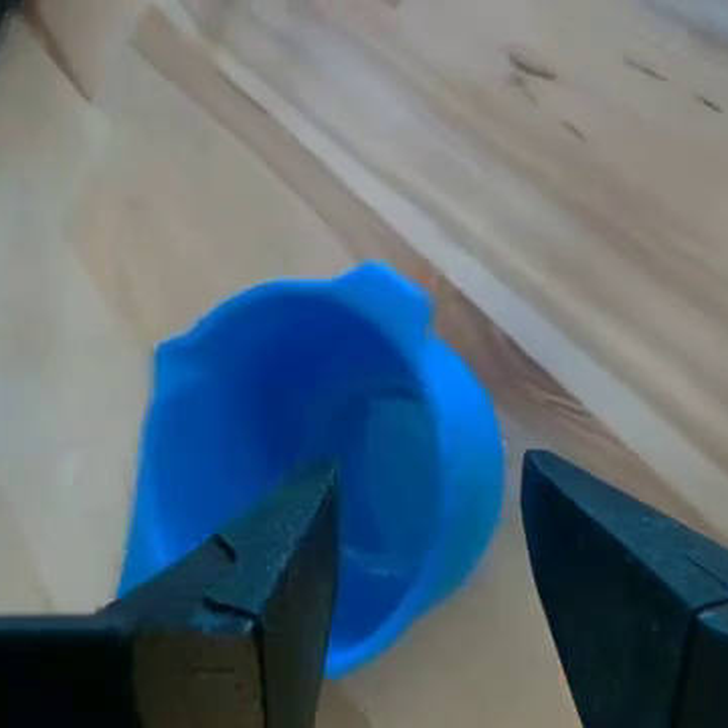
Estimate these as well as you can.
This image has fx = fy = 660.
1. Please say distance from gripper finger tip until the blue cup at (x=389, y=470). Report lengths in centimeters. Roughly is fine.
About 6 cm straight-line.
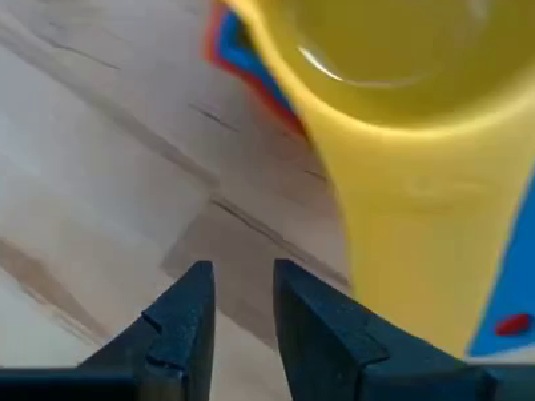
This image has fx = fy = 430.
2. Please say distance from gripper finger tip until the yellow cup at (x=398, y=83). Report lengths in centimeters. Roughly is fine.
About 8 cm straight-line.
